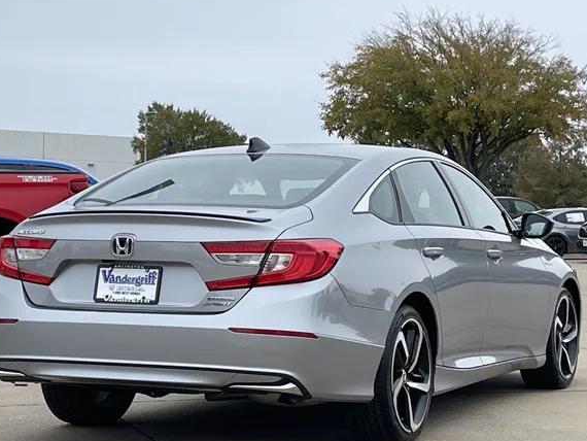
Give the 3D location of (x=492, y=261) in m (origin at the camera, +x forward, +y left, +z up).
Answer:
(6.46, -1.22, -0.25)

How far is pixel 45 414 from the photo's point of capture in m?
6.20

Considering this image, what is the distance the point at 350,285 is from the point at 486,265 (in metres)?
1.77

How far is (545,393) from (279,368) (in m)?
3.30

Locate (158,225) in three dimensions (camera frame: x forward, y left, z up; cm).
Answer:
(486, 62, -2)

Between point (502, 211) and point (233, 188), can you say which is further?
point (502, 211)

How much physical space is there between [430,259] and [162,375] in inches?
67.7

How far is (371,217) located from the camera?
5264 mm

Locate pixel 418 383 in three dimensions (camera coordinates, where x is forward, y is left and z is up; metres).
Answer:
(5.48, -0.65, -0.85)

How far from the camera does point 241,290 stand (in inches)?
182

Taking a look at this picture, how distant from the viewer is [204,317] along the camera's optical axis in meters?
4.62

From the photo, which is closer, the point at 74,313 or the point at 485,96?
the point at 74,313

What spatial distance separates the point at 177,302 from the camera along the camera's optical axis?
4702 millimetres

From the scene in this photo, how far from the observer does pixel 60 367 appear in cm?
481

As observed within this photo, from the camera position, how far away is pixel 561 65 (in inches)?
1593

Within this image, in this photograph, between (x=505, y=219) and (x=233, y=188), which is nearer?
(x=233, y=188)

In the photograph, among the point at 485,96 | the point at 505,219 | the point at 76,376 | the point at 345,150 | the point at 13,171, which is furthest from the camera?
the point at 485,96

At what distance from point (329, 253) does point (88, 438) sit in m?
1.79

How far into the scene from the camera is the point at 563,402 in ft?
22.6

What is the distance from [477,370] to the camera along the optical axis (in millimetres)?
6147

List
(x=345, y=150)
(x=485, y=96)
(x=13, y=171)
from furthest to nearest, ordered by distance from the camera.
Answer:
1. (x=485, y=96)
2. (x=13, y=171)
3. (x=345, y=150)

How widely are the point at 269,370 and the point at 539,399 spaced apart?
3041mm

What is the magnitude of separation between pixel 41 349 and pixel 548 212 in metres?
26.2
